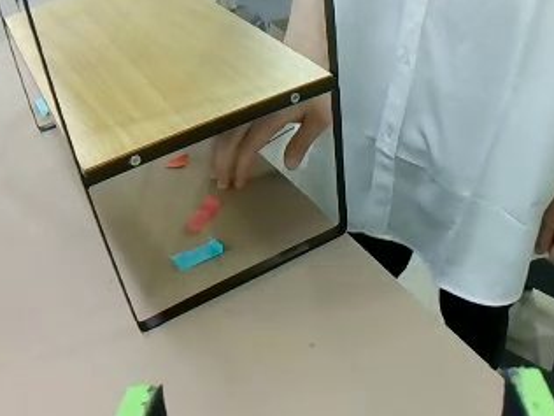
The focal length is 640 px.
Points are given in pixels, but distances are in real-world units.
The estimated distance from pixel (x=46, y=357) to pixel (x=132, y=353) is 7.7cm.
From the lens, pixel (x=300, y=308) is about 51.0cm away.
Pixel (x=290, y=58) appears at a camera distance of 50.3cm.
The camera sees pixel (x=200, y=413) at a depth of 44.1cm.
Between pixel (x=71, y=211) and pixel (x=132, y=353), the greater distance from the camera belongs to pixel (x=71, y=211).
